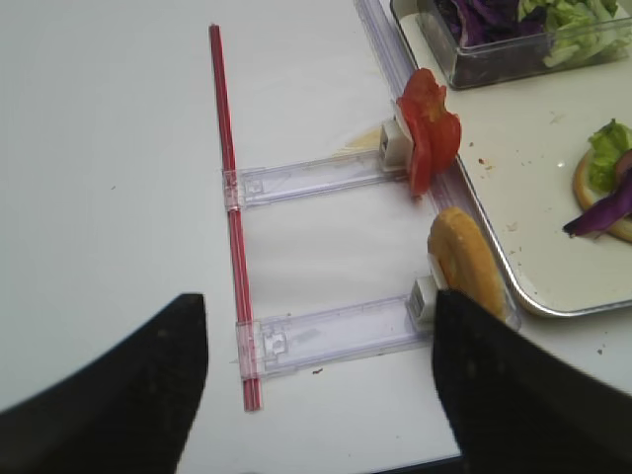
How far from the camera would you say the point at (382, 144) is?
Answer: 0.391 m
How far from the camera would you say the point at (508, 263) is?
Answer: 0.342 m
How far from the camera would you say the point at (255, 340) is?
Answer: 0.335 m
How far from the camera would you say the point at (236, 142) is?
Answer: 0.434 m
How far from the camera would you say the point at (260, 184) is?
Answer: 0.407 m
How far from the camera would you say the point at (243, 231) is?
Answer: 0.383 m
